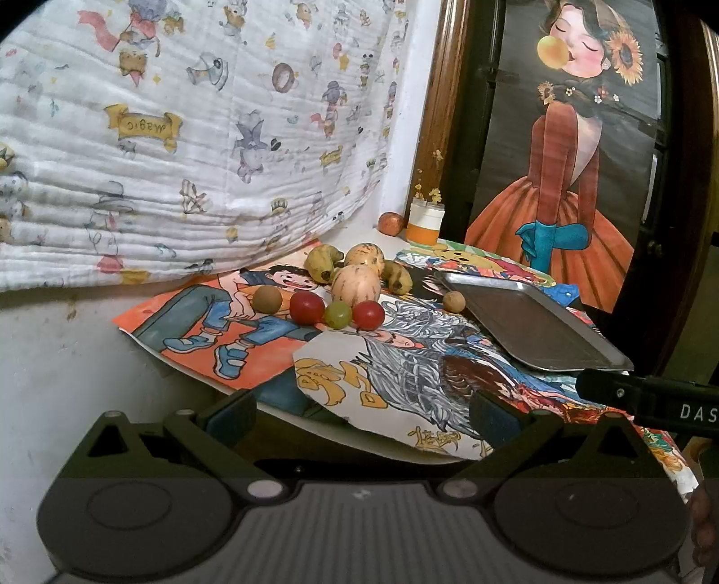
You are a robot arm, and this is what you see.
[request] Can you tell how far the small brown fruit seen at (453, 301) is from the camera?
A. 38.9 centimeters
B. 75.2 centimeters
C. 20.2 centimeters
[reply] A. 38.9 centimeters
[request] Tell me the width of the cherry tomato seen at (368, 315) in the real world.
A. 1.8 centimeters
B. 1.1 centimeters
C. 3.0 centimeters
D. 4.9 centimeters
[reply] C. 3.0 centimeters
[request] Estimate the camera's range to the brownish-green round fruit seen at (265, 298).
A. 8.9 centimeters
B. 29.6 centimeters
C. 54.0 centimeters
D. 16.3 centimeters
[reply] B. 29.6 centimeters
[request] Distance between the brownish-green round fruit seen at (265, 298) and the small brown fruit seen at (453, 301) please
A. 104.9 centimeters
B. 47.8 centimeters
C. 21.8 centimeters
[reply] C. 21.8 centimeters
